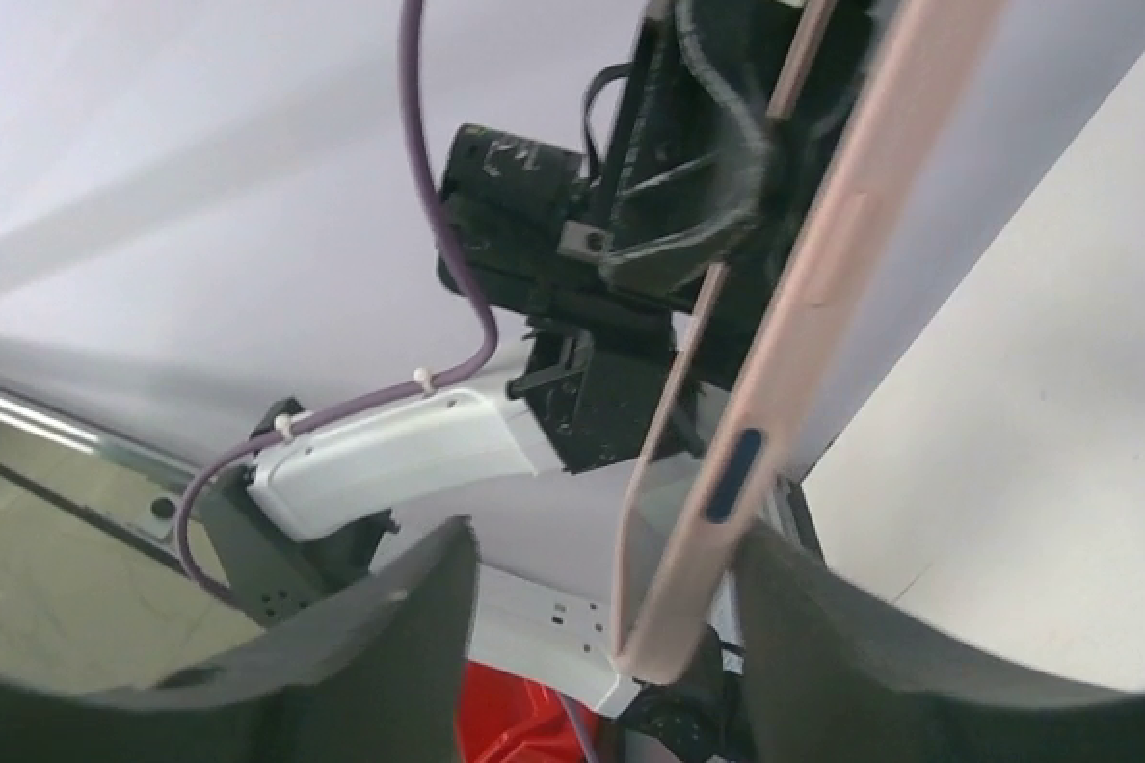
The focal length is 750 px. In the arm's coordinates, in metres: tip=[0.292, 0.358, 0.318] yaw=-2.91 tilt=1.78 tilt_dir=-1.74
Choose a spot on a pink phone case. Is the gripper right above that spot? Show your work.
Pink phone case: pixel (947, 16)
Where the gripper would land: (660, 556)
Offset right in the picture ~ 0.099 m
Offset up in the picture ~ -0.014 m, after correcting for the viewing angle (in raw pixels, the point is above the landing spot)
Picture right, in the arm's axes = (cos(yaw), sin(yaw)) = (cos(-2.91), sin(-2.91)) = (-0.973, -0.230)
Picture up, in the arm's axes = (-sin(yaw), cos(yaw)) = (0.230, -0.973)
Move = offset right * picture right + offset up * picture up = 0.099 * (-0.973, -0.230) + (-0.014) * (0.230, -0.973) = (-0.100, -0.009) m
Target = tip + move = (0.292, 0.358) + (-0.100, -0.009) = (0.192, 0.349) m
Distance to move = sqrt((-0.100)**2 + (-0.009)**2) = 0.100 m
Lined up (within 0.02 m)? 0.100 >= 0.02, so no
